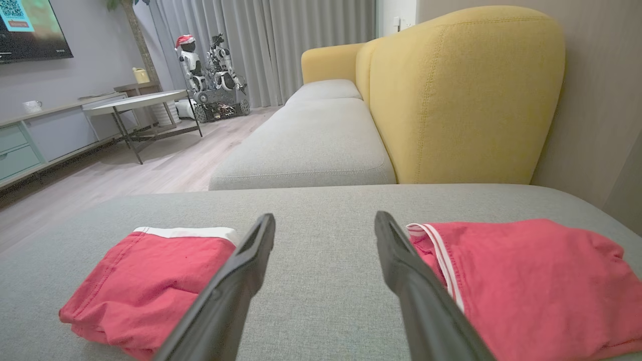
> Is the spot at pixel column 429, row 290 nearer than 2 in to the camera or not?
nope
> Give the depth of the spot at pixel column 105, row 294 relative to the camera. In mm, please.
Approximately 255 mm.
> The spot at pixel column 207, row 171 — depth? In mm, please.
The depth is 1697 mm.
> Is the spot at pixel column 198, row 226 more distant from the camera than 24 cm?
yep
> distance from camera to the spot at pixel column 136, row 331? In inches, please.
Depth: 8.4 in.
